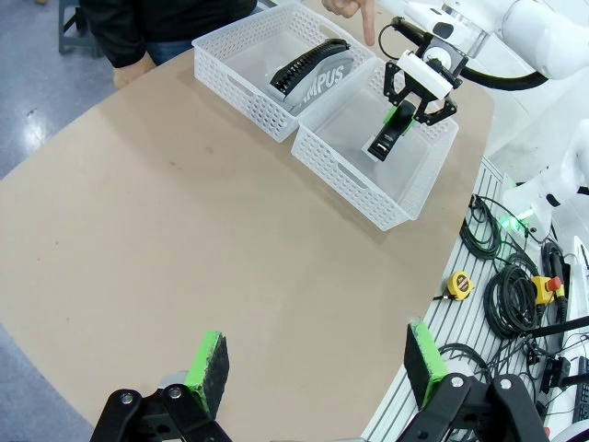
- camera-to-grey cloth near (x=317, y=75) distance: 481mm.
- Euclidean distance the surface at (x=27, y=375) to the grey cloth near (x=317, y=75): 1366mm.
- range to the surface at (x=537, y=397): 656mm.
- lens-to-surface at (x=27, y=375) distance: 862mm.
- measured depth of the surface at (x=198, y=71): 486mm.
